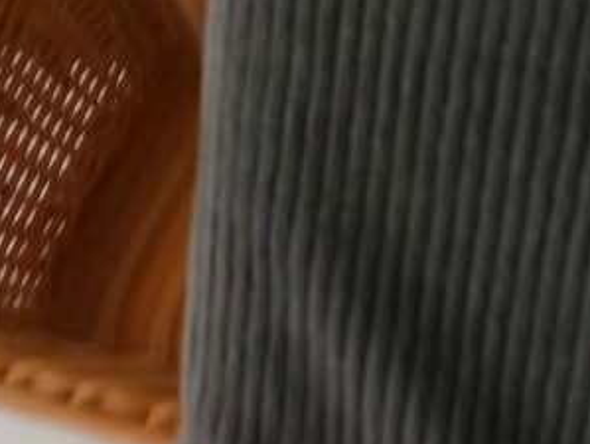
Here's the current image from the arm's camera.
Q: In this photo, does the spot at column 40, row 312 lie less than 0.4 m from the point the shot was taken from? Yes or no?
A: No.
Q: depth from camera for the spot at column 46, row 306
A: Approximately 0.521 m.
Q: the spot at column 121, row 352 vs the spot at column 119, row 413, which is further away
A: The spot at column 121, row 352.
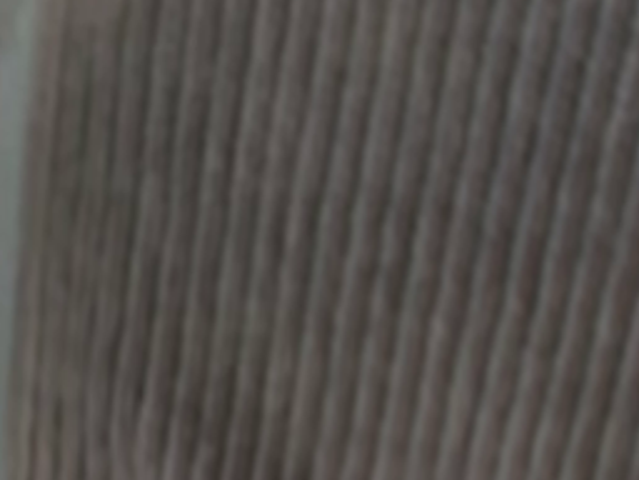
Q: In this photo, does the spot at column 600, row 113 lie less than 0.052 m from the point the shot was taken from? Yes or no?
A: No.
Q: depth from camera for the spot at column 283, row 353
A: Approximately 0.103 m.
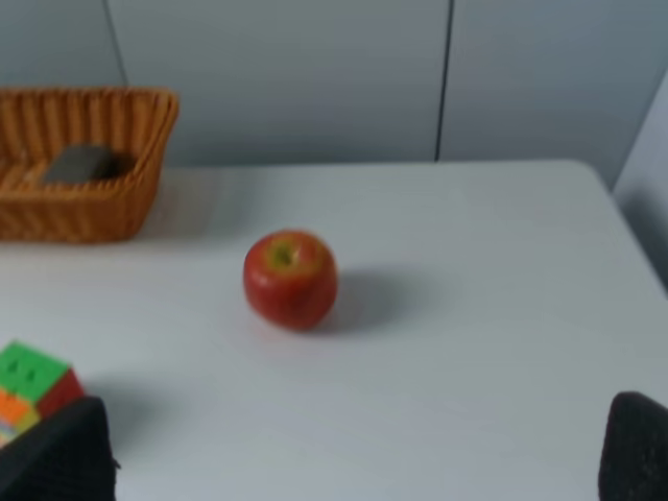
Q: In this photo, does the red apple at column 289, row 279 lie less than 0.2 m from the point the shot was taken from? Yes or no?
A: No.
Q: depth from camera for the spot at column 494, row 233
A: Approximately 0.629 m.
